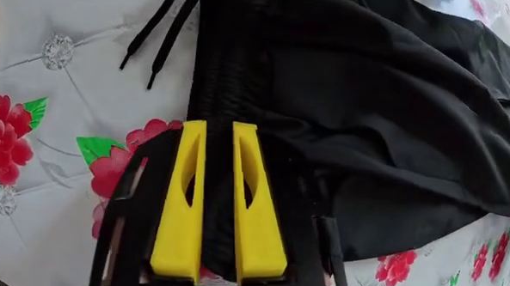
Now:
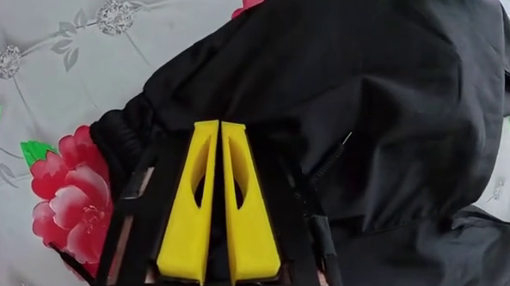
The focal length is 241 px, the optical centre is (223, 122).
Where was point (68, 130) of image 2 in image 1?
[137, 125]
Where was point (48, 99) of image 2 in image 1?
[112, 92]
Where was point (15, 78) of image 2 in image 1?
[68, 69]
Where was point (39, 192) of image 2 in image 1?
[100, 192]
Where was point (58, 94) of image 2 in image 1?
[125, 87]
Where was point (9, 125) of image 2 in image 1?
[60, 120]
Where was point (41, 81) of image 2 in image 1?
[102, 73]
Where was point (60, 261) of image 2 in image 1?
hidden
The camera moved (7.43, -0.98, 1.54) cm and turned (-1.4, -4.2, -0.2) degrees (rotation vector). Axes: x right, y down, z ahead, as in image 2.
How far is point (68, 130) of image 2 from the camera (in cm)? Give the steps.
Match in image 1: (137, 125)
Lens distortion: too large to triangulate
Depth by eye: about 17.9 cm
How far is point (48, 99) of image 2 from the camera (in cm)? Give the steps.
Match in image 1: (112, 92)
Lens distortion: too large to triangulate
Depth by eye: about 17.8 cm
